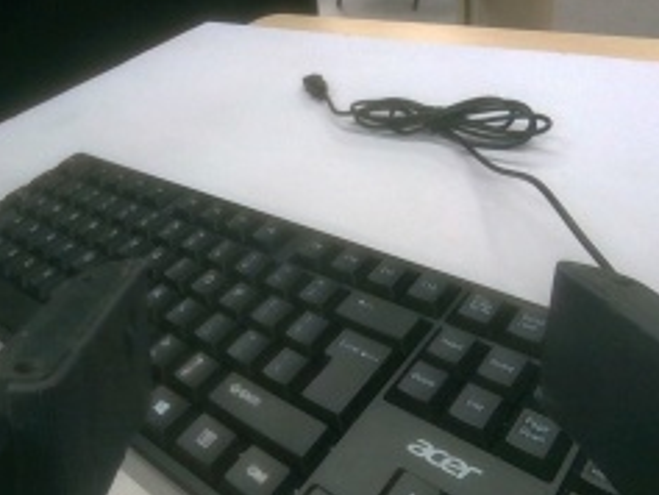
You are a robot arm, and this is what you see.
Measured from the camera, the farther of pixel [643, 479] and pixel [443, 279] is pixel [443, 279].
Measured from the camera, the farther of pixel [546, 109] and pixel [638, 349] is pixel [546, 109].
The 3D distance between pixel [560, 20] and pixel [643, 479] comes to 2.35 meters.
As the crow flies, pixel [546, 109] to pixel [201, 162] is 0.23 meters.
